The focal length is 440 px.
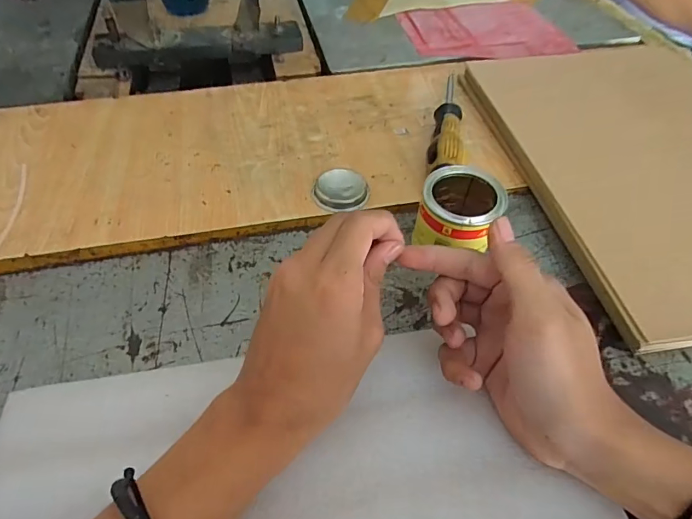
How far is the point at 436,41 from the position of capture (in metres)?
0.562

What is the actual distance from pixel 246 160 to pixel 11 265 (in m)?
0.208

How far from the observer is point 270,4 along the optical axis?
0.616m

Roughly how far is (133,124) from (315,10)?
328mm

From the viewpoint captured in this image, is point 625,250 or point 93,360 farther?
point 625,250

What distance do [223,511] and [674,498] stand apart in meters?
0.203

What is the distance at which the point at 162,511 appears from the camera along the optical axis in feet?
0.613

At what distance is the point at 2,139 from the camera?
40.9 cm

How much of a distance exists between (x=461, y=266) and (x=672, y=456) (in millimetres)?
128

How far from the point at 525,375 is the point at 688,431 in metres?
0.135

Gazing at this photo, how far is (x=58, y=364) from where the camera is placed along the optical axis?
0.928 ft

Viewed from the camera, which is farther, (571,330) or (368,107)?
(368,107)

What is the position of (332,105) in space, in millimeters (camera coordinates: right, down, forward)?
(-16, -164, 468)

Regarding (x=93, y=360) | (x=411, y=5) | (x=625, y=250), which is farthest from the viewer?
(x=411, y=5)

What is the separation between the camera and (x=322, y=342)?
214 millimetres

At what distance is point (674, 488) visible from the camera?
20.5cm

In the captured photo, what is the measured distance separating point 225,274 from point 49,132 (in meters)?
0.262

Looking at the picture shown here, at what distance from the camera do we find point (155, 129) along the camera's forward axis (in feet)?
1.414

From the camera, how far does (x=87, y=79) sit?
488 mm

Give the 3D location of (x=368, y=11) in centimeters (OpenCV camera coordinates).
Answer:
(2.9, -34.8, 61.8)

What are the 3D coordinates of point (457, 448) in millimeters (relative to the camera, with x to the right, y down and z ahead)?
(62, 106, 251)

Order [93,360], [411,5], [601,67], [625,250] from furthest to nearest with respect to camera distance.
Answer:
[411,5], [601,67], [625,250], [93,360]
